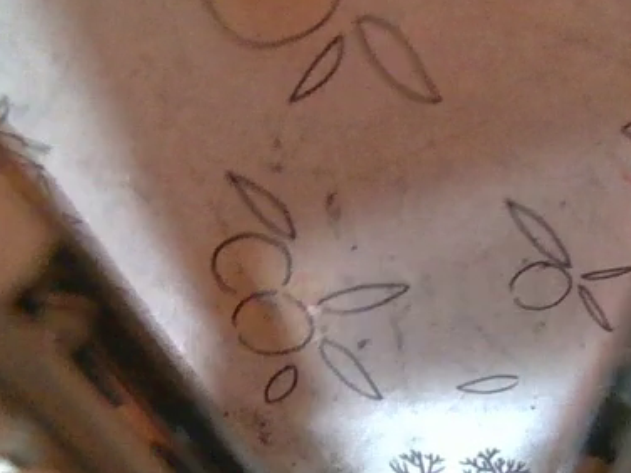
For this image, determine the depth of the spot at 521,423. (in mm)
80 millimetres
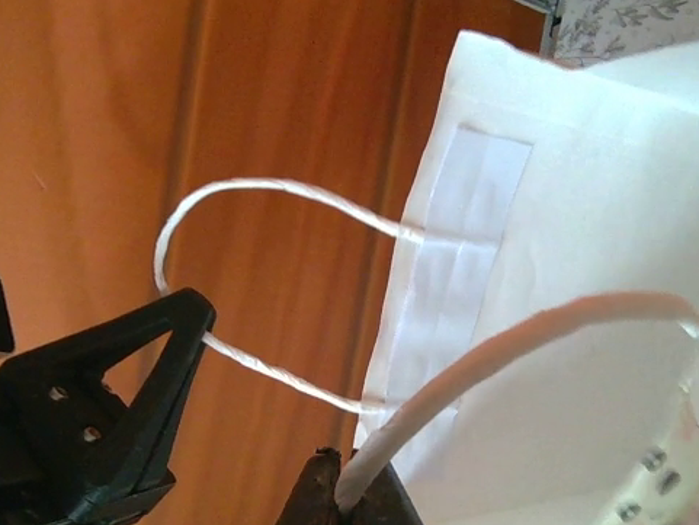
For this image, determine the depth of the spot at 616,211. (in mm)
160 millimetres
